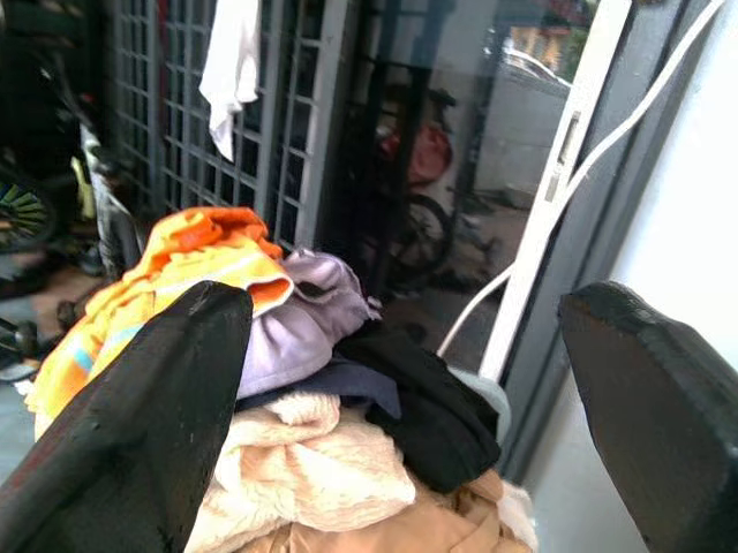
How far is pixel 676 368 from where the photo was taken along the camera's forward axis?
6.7 cm

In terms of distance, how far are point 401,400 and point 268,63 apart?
1047 mm

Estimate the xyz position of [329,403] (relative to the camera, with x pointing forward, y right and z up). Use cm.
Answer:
(40.2, -3.3, -11.6)

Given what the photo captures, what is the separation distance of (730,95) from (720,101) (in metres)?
0.01

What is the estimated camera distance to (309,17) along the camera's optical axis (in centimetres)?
114.8

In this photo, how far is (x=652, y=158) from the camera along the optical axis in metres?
0.78

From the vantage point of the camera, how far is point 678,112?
0.77 metres

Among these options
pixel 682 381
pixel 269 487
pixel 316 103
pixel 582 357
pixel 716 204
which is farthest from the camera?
pixel 316 103

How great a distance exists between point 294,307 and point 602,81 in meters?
0.71

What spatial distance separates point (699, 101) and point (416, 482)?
748 mm

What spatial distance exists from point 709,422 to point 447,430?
0.39 m

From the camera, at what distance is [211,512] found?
1.194 feet

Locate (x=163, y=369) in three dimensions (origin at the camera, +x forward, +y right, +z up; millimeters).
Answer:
(66, -29, -14)

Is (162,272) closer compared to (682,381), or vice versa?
(682,381)

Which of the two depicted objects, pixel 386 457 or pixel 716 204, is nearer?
pixel 386 457

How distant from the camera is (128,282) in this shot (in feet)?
1.41

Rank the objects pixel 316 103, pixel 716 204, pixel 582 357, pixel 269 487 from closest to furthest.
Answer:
pixel 582 357, pixel 269 487, pixel 716 204, pixel 316 103

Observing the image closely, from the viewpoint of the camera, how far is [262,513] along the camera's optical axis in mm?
356

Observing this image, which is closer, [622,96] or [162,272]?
[162,272]

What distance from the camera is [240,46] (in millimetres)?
1227

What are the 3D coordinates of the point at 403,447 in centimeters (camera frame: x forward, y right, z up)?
(41.2, 3.2, -15.7)

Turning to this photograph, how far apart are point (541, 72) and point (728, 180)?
43.5cm

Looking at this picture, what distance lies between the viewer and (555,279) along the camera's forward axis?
0.89m
